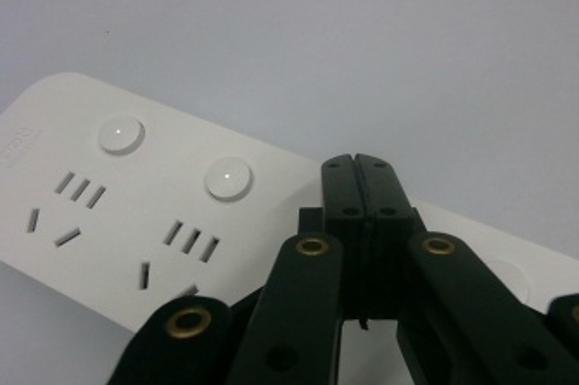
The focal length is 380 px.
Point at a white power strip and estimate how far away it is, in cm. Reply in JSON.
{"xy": [130, 202], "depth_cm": 11.4}
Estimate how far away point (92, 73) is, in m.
0.18
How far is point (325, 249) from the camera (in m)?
0.08
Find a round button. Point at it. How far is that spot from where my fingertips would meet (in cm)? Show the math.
Where the fingertips would meet: pixel (345, 191), depth ≈ 10.8 cm
Round button: pixel (121, 132), depth ≈ 12.3 cm
Ahead = object depth - fingertip depth = 12.3 - 10.8 = 1.5 cm
Right of the fingertips ≈ -7.3 cm
Down from the fingertips ≈ -2.0 cm
Total distance = sqrt(ahead^2 + right^2 + down^2) = sqrt(1.5^2 + (-7.3)^2 + (-2.0)^2) = 7.7 cm
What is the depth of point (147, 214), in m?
0.11
